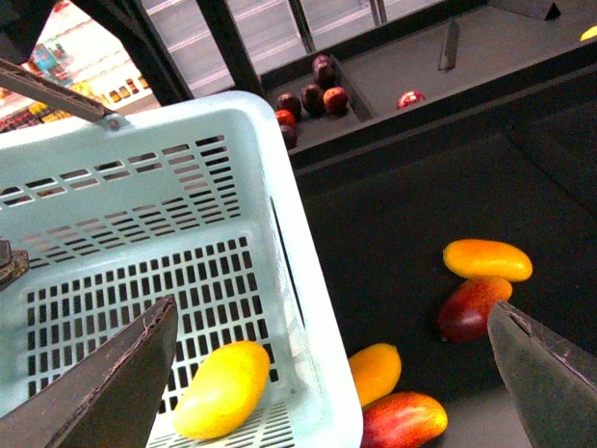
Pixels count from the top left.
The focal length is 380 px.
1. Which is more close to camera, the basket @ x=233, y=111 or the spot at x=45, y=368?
the basket @ x=233, y=111
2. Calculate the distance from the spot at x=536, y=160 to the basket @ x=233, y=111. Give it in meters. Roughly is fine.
approximately 0.64 m
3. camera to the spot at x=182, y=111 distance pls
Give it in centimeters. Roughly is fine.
approximately 31 cm
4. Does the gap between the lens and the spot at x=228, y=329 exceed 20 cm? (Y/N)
Y
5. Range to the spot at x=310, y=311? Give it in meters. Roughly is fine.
approximately 0.24 m
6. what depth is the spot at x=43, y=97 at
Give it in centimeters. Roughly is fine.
approximately 26 cm
